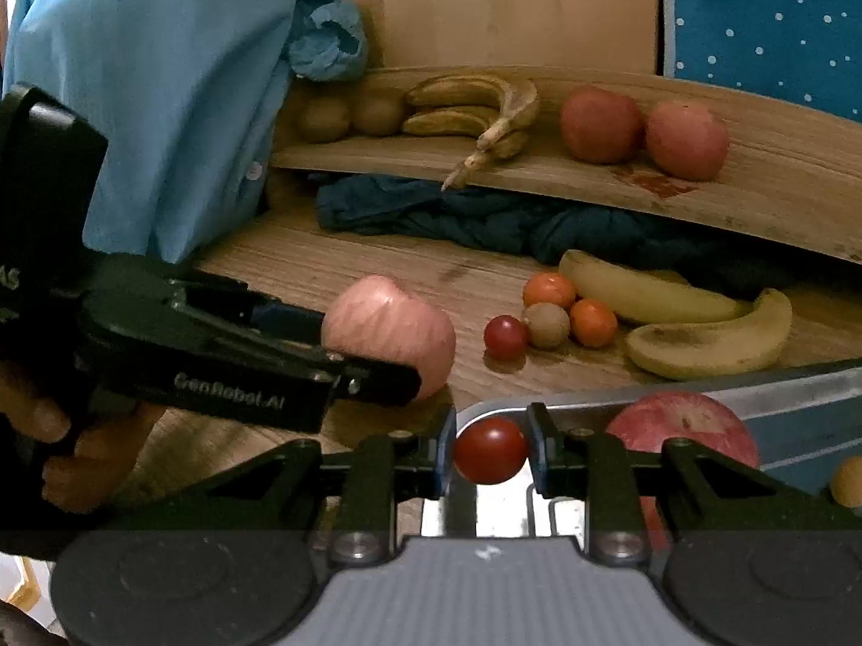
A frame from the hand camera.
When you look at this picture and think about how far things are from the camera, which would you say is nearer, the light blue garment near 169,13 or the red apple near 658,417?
red apple
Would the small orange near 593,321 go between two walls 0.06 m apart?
Yes
